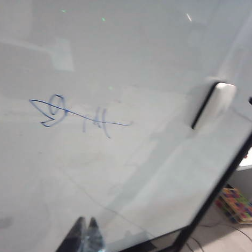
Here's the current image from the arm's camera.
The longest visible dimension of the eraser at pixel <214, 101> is 12cm.
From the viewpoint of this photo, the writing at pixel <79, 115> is 39cm away.
